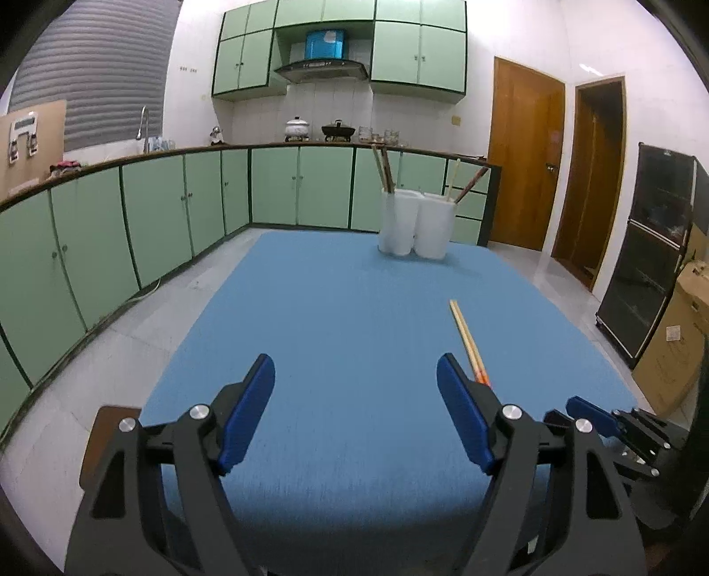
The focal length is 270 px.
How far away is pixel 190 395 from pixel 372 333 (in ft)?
0.69

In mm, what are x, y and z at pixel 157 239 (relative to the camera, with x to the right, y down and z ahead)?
(-1145, -295, 1250)

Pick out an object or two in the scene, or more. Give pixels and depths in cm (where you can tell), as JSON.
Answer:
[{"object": "cardboard box", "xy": [674, 336]}, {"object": "dark glass cabinet", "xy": [652, 248]}, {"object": "chopsticks", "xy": [466, 334], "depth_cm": 32.1}, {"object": "white two-cup holder", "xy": [417, 226], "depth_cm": 52.4}]

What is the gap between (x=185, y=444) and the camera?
0.05 metres

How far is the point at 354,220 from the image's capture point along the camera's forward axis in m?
2.27

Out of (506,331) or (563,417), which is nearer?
(563,417)

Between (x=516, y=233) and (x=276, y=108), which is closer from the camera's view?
(x=276, y=108)

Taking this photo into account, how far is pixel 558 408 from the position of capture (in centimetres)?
21.0

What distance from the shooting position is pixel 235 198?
6.706 ft

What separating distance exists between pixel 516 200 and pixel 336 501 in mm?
3064

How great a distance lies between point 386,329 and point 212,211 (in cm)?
190.5

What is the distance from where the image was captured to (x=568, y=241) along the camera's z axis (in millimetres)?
2357

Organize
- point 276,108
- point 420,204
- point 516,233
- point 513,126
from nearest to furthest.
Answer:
point 420,204 → point 513,126 → point 276,108 → point 516,233

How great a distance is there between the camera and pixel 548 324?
355 mm

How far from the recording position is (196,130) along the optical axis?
1891mm

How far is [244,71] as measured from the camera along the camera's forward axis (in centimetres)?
177.1

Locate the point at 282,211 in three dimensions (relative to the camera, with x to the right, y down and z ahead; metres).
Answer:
(-0.655, -0.708, 2.313)

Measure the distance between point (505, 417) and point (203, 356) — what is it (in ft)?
0.94
